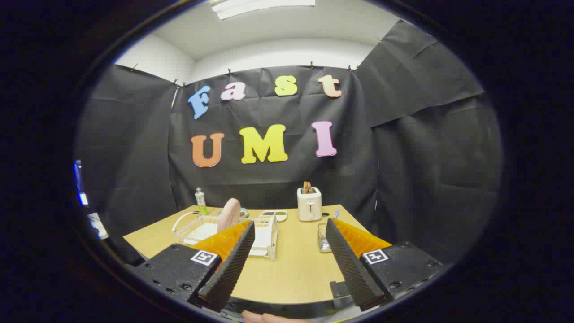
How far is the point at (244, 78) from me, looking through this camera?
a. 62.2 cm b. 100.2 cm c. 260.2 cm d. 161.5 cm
b
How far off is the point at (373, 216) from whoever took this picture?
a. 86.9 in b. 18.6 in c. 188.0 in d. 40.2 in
d
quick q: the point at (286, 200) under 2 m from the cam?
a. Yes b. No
a
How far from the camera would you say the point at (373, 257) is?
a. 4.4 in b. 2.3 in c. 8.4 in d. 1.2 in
b
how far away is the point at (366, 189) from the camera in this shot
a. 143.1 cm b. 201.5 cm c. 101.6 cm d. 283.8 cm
c
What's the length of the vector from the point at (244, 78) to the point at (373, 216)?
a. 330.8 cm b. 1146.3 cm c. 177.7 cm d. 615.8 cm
c
